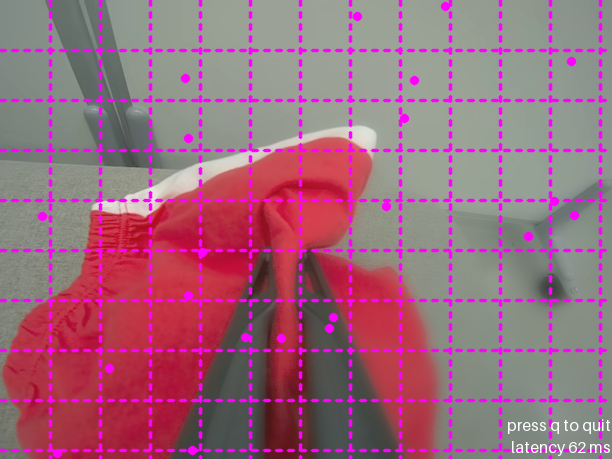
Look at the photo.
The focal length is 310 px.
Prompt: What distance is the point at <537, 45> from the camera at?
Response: 19.7 inches.

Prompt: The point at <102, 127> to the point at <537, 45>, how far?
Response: 28.0 inches.

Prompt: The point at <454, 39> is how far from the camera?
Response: 19.1 inches.

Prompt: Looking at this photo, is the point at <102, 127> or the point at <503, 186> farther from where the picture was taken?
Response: The point at <503, 186>.

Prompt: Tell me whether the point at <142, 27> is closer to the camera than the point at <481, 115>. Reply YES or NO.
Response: YES.

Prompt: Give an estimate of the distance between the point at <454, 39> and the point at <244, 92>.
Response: 12.9 inches.

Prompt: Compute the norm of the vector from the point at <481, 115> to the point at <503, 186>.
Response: 7.8 inches.

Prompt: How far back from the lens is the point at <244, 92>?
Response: 20.1 inches.

